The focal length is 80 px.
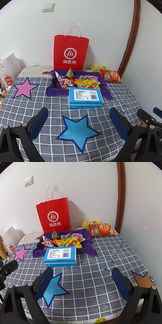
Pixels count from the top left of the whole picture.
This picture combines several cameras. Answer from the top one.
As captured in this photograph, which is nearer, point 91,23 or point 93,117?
point 93,117

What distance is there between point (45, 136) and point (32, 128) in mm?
219

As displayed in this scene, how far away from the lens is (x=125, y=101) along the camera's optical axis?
42.8 centimetres

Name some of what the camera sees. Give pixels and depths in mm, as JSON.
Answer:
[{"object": "blue box", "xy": [85, 98], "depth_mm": 326}]

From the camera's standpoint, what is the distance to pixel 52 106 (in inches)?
12.65

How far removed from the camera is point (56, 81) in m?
0.451

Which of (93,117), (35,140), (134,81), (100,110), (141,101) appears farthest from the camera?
(134,81)

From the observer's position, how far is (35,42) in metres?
0.472

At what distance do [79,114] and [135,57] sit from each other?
738 millimetres

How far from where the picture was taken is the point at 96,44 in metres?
0.601

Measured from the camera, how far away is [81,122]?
28.7cm

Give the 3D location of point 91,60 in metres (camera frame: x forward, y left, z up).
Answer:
(0.687, -0.099, 0.188)

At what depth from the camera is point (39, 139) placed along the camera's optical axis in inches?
7.19

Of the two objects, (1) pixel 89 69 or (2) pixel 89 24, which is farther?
(1) pixel 89 69

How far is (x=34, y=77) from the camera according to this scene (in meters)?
0.444

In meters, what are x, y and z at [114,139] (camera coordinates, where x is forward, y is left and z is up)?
(0.229, -0.143, -0.244)

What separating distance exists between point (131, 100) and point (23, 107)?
2.164ft

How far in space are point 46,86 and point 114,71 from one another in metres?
0.528
